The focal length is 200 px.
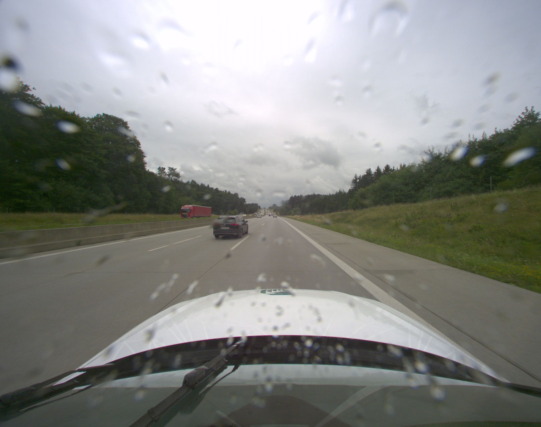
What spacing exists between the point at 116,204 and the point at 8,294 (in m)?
61.7

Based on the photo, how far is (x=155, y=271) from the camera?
5.49 meters

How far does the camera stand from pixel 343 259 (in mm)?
6558

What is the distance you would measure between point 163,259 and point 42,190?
51.6 metres

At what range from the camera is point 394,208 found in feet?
74.9

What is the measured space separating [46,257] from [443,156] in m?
49.5

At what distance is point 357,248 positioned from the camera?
342 inches

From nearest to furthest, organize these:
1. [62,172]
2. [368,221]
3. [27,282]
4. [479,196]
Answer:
[27,282] → [479,196] → [368,221] → [62,172]

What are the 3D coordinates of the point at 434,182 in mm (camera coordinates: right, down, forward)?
(26635, -4883, 33571)

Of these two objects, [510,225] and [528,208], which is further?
[528,208]

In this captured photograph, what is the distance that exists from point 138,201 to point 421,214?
67.3 metres

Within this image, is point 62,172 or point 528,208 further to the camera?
point 62,172

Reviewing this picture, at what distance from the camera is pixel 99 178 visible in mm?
46705

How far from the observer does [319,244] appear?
984cm

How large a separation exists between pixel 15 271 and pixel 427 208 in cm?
2308

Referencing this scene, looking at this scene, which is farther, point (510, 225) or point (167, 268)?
point (510, 225)

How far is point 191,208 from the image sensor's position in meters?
53.4

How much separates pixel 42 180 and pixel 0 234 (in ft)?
155

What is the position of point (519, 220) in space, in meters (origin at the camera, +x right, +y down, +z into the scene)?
(11.52, 0.38, 9.50)

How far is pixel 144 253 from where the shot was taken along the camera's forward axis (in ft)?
26.5

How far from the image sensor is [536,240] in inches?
290

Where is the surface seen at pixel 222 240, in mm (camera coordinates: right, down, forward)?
(-3065, 1632, 12070)

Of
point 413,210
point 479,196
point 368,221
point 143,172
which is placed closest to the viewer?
point 479,196
